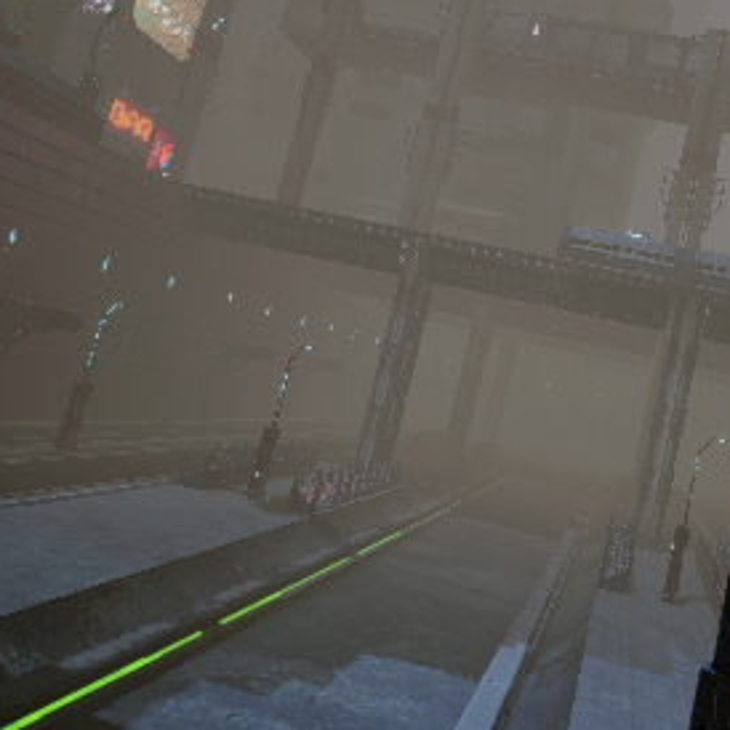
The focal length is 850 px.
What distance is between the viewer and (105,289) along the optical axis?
42779 mm

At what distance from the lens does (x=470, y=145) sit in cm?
6668

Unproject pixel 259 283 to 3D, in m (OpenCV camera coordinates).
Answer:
(-6.11, -5.47, 56.61)

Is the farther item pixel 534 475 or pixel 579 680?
pixel 534 475

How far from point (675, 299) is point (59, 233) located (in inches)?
1118

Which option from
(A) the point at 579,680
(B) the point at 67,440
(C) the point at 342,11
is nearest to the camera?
(A) the point at 579,680

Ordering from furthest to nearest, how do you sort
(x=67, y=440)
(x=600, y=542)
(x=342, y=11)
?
(x=342, y=11)
(x=600, y=542)
(x=67, y=440)

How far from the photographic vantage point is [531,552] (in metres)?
38.4

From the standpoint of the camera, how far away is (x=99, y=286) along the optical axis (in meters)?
42.3

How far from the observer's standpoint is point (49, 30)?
41.0m

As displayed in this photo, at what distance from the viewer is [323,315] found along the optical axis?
225ft

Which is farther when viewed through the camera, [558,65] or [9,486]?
[558,65]

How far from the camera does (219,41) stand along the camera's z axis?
53.2 metres

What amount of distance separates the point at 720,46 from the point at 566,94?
446 inches

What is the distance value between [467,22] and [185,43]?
19931 mm

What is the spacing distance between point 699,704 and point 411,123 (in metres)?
68.2

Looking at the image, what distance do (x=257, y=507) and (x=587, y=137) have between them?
157 ft

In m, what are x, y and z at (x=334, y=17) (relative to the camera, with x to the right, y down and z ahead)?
(-1.56, -20.63, 49.77)

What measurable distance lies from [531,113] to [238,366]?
91.8 ft

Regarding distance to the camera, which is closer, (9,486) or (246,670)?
(246,670)

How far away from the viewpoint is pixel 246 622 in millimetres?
22281

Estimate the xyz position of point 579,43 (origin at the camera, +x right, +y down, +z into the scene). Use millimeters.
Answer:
(17362, -26086, 64678)

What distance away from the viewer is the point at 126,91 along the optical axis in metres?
56.2
